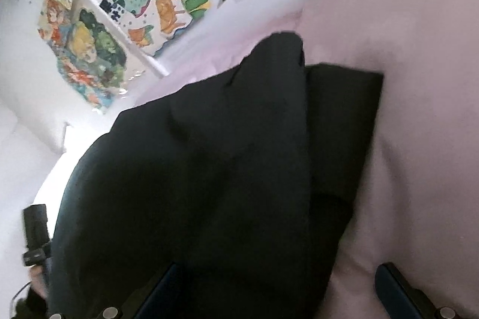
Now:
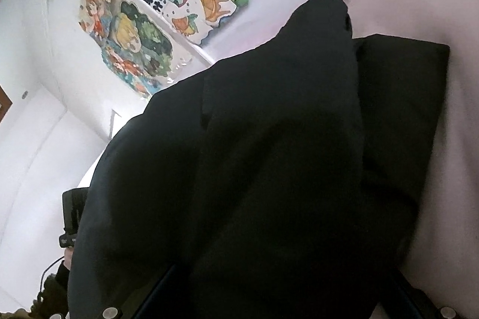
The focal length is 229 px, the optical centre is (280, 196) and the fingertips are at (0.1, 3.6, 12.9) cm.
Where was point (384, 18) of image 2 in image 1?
[330, 39]
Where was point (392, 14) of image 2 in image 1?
[337, 36]
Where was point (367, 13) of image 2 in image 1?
[316, 33]
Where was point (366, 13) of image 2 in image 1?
[315, 34]
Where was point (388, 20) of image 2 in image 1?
[334, 42]
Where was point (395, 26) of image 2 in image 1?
[339, 49]
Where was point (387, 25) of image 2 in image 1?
[332, 47]
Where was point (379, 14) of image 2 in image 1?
[326, 35]
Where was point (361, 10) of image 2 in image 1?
[311, 31]
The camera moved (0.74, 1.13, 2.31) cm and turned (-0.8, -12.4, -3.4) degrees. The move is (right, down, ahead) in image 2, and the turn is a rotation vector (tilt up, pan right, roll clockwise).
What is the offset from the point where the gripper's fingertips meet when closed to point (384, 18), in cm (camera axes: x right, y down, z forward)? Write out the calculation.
Same point in image 1: (330, 39)
Lens distortion: too large to triangulate
Depth by eye ≈ 12.5 cm
Right of the camera ≈ 8.2 cm
Down from the camera ≈ -14.1 cm
From the fingertips = (right, down, depth) − fingertips = (8.2, -14.1, 12.5) − (0.1, 3.6, 12.9) = (8.1, -17.7, -0.4) cm
Would closing now pinch that exact spot? no
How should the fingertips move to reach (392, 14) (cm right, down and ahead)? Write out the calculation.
Same point in image 1: (337, 36)
Lens distortion: too large to triangulate
Depth by eye ≈ 11.3 cm
Right of the camera ≈ 8.3 cm
Down from the camera ≈ -13.4 cm
From the fingertips = (right, down, depth) − fingertips = (8.3, -13.4, 11.3) − (0.1, 3.6, 12.9) = (8.2, -17.0, -1.6) cm
Would closing now pinch that exact spot? no
